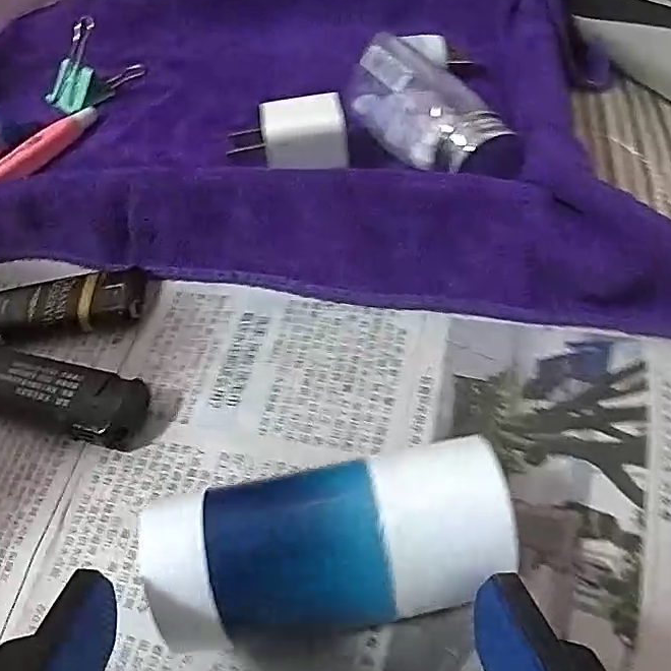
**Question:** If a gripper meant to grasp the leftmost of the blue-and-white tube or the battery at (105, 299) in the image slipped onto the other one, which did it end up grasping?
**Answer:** the blue-and-white tube

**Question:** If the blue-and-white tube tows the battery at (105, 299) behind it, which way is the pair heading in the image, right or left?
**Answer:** right

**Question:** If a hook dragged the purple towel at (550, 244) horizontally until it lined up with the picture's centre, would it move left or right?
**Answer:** left

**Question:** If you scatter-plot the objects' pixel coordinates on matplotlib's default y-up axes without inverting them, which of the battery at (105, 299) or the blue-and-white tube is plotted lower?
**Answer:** the battery

